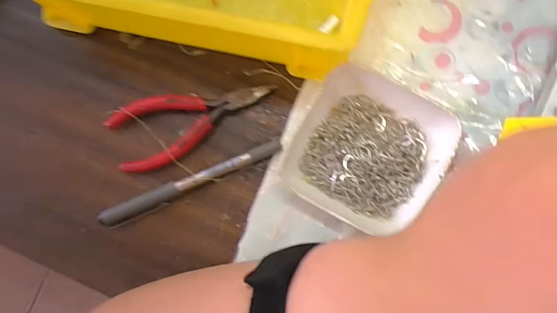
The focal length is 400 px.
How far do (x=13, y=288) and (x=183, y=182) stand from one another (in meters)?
1.387

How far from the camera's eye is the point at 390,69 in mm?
288

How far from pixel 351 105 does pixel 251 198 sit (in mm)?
97

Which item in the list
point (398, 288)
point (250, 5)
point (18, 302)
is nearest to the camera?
point (398, 288)

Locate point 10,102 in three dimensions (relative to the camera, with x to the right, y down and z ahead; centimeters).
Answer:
(-20.8, -4.2, 32.2)

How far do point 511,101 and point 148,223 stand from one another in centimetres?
27.0

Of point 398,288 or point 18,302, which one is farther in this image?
point 18,302

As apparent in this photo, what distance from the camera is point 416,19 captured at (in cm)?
29.3

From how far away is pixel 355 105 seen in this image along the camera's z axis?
28.0 cm

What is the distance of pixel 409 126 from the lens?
0.277 meters

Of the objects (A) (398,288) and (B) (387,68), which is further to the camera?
(B) (387,68)

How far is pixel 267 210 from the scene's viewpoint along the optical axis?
285 millimetres

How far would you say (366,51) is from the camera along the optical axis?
0.950 ft

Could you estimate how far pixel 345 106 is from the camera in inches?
11.06

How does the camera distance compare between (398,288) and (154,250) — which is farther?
(154,250)

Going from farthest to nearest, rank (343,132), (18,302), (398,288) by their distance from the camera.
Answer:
1. (18,302)
2. (343,132)
3. (398,288)

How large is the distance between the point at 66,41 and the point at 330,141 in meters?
0.214

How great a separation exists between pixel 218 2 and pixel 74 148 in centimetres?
15.6

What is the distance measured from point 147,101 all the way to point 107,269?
123 millimetres

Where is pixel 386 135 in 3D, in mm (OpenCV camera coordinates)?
(74, -14, 273)

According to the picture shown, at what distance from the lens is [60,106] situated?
0.312 metres

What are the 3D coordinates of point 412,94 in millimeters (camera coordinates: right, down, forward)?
(89, -41, 266)

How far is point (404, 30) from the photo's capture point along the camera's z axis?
0.960 ft
